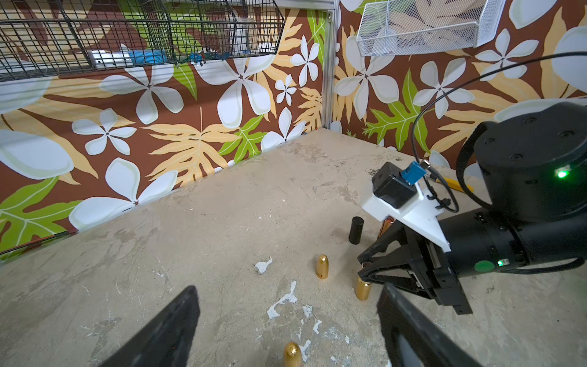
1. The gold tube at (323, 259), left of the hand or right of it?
I'd say right.
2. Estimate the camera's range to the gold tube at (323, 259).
31.2 cm.
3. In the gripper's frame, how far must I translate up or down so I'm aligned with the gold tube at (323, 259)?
Move 15.3 cm down.
